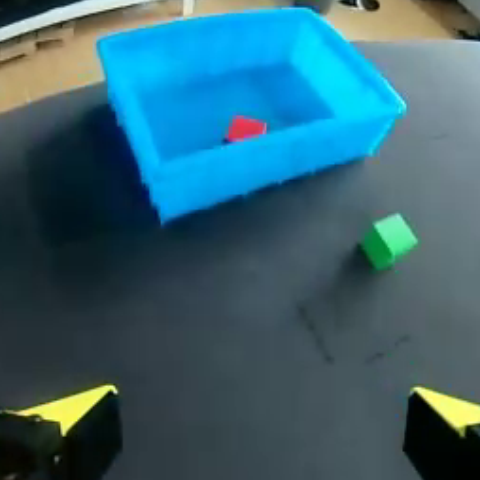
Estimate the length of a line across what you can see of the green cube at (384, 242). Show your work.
Real size ≈ 4.5 cm
Opposite edges: (365, 258), (408, 224)
Size in the image = √((408 − 365)² + (258 − 224)²) = 55 px
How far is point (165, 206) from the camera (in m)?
0.283
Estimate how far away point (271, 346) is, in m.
0.272
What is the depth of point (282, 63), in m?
0.415
